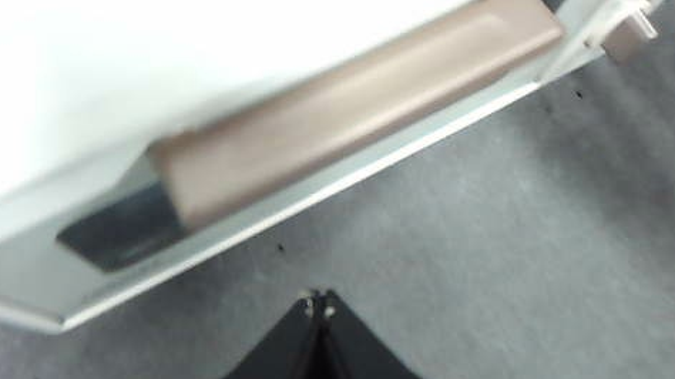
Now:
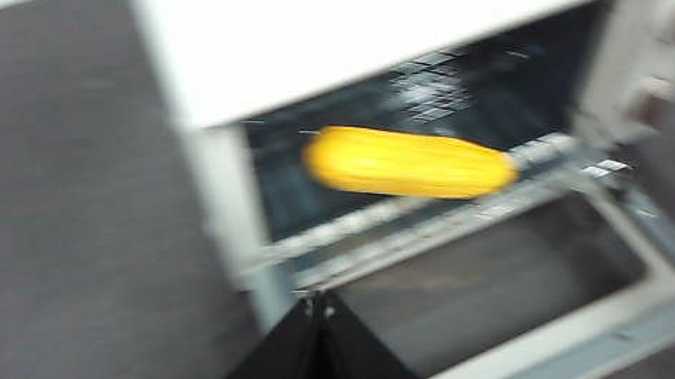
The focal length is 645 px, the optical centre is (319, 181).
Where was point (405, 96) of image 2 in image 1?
out of view
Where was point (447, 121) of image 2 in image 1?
hidden
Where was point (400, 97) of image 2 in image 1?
out of view
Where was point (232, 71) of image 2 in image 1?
out of view
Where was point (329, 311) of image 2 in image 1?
on the gripper
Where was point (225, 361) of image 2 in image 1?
out of view
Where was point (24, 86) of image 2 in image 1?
out of view
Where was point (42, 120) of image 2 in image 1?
out of view
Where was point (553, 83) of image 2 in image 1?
out of view
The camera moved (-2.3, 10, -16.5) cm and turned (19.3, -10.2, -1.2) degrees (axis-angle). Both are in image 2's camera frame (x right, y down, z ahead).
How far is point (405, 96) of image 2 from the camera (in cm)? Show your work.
Same point in image 1: out of view, so can't triangulate
Estimated depth ≈ 57.0 cm
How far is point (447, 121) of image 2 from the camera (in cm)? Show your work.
Same point in image 1: hidden, so can't triangulate
Estimated depth ≈ 55.3 cm
